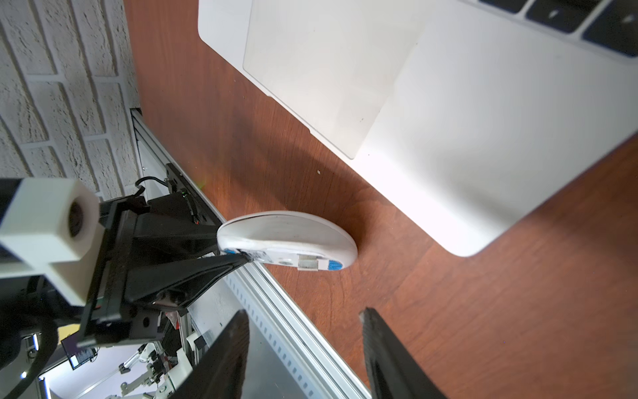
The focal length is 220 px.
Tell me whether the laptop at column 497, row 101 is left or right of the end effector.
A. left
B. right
B
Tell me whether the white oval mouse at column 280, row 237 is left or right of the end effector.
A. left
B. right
A
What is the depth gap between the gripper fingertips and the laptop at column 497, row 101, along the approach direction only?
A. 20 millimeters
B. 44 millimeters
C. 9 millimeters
B
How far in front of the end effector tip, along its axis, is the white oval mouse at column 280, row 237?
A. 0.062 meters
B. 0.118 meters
A
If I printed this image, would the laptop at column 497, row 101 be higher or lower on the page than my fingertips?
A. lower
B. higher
B
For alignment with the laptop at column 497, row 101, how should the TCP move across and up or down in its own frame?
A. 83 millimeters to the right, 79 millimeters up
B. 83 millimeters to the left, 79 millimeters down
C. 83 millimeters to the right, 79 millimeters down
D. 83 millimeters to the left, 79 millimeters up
A
